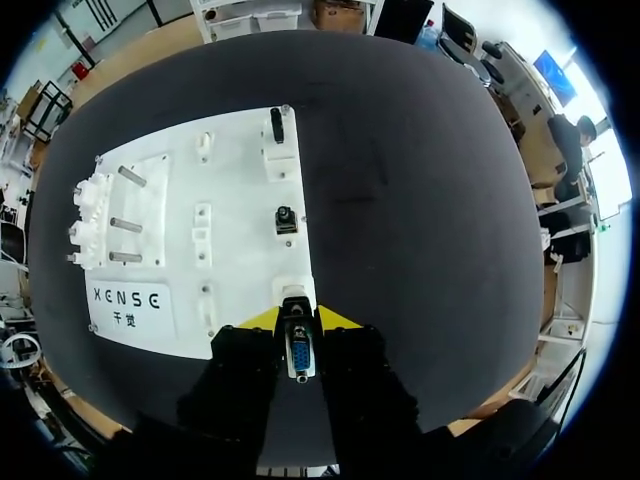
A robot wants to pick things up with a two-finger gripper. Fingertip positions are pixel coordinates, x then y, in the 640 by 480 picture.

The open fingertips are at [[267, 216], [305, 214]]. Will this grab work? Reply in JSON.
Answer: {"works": true}

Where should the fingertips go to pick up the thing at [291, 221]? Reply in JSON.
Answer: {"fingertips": [[264, 223], [310, 225]]}

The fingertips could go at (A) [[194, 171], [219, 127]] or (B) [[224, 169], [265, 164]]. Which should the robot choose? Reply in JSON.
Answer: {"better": "A", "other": "misses"}

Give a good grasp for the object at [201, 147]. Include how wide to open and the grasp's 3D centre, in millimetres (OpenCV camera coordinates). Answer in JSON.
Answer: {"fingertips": [[191, 150], [221, 145]], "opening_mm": 35, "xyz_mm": [-104, -87, 185]}

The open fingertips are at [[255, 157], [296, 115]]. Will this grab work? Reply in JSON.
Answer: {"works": true}

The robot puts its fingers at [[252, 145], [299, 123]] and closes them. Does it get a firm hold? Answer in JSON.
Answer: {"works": true}

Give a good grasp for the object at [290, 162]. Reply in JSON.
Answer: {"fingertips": [[255, 138], [301, 134]]}

